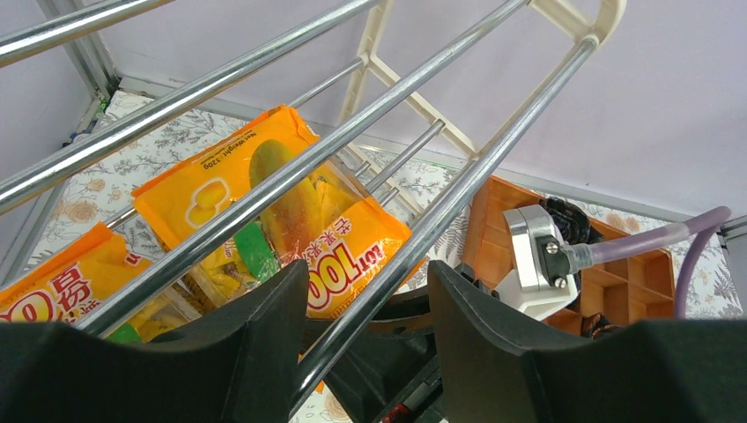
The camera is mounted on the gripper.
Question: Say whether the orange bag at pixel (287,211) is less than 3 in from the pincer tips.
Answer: No

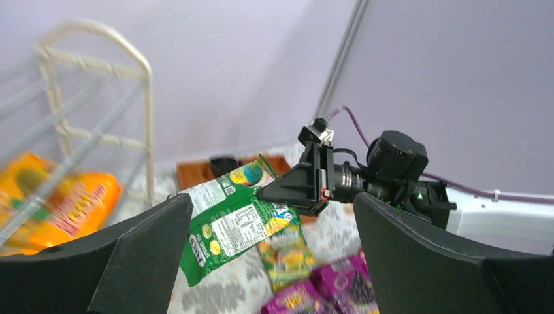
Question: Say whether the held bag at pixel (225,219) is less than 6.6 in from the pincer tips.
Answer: No

